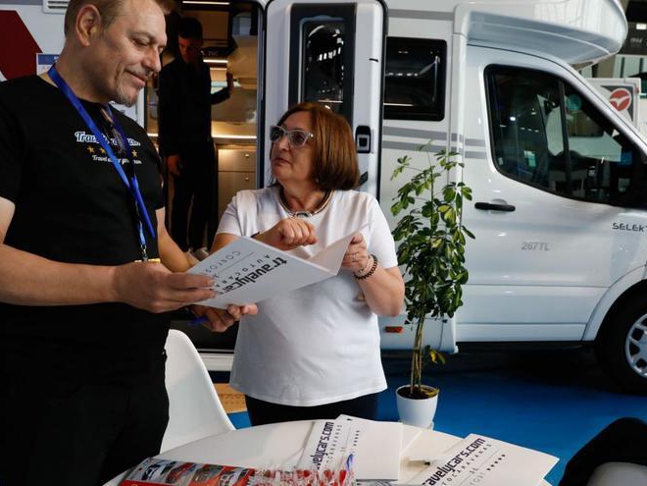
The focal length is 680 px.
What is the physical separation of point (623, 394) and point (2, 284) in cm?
368

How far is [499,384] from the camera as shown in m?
4.13

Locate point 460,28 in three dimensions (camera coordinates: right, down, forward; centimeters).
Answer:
(69, -108, 340)

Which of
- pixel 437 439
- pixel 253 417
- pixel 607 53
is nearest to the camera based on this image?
pixel 437 439

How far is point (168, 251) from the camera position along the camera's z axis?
63.8 inches

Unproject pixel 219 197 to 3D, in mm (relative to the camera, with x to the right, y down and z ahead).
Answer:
(-912, -395, 5999)

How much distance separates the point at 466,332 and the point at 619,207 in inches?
42.9

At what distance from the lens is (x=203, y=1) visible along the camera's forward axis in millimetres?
5355

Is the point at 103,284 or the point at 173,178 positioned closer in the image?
the point at 103,284

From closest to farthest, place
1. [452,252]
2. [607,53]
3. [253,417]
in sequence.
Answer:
[253,417], [452,252], [607,53]

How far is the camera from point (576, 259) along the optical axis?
145 inches

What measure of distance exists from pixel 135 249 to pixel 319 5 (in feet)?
7.32

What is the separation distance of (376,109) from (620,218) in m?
1.52

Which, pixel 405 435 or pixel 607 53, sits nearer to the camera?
pixel 405 435

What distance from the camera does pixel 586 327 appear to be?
3.77m

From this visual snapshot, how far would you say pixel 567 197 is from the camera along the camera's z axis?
12.0 feet

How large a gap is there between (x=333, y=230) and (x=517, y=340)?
7.50 ft

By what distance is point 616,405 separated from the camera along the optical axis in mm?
3705

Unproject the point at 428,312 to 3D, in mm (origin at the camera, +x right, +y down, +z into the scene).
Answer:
(529, 349, 3393)

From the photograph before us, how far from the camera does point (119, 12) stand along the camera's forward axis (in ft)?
4.19

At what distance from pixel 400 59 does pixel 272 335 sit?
7.10ft

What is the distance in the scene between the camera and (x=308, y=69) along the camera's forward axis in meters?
3.33
